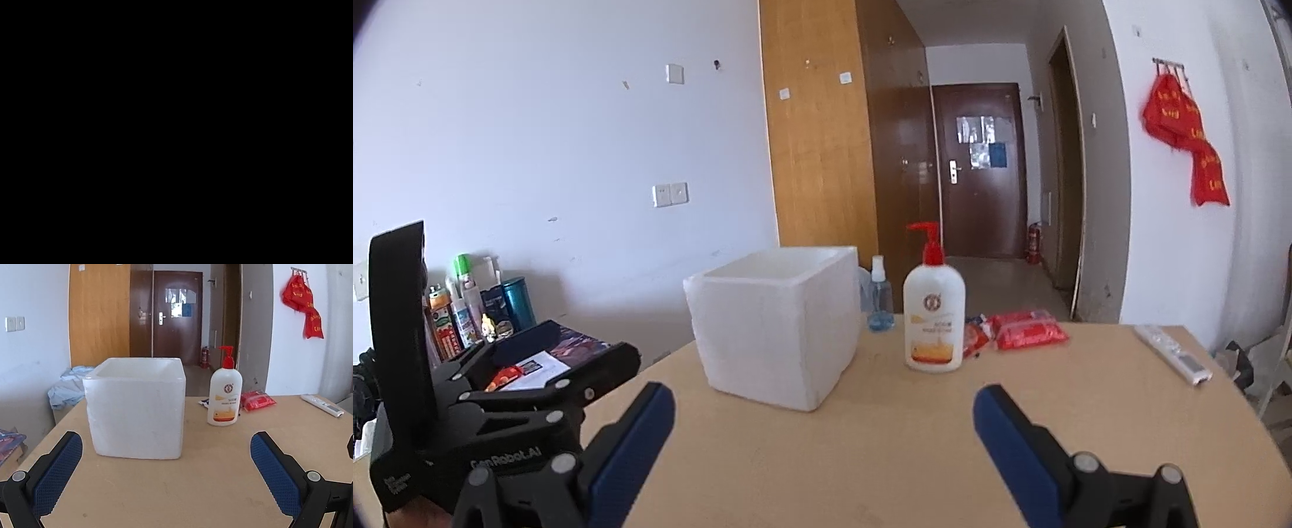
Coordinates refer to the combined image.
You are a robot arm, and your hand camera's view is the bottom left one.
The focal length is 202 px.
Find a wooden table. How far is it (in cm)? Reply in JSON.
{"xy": [181, 490], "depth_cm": 28.2}
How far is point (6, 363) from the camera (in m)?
0.887
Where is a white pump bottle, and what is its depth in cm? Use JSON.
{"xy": [224, 393], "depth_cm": 45.1}
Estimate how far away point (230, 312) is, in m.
2.936
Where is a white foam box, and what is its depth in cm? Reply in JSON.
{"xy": [135, 408], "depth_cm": 32.6}
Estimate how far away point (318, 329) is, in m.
1.450
